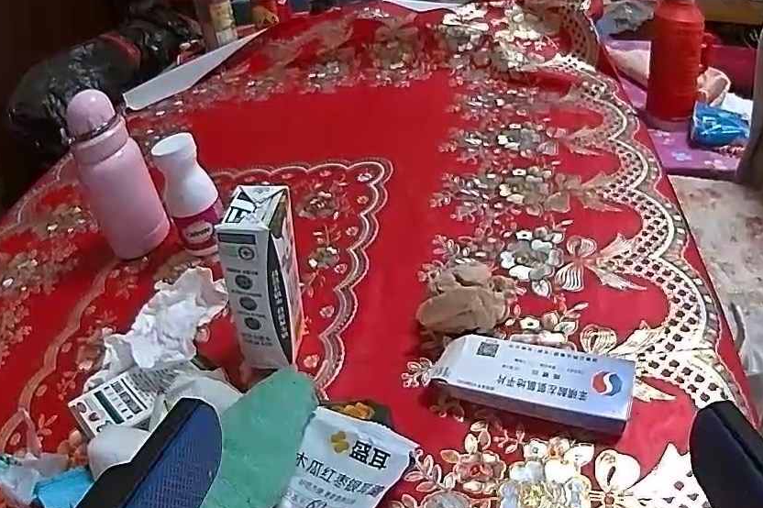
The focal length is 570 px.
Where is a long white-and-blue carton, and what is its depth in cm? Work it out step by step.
Location: (535, 385)
Edge pixels: (432, 367), (633, 399)
Span in pixels = √((633 - 432)² + (399 - 367)²) = 204 px
Physical span ≈ 12.5 cm
Distance = focal length × physical span / span in pixels = 570 × 12.5 / 204 = 34.9 cm
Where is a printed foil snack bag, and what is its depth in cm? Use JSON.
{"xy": [333, 472], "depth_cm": 29.0}
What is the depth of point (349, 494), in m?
0.27
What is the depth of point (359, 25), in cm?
84.5
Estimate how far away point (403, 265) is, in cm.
45.7
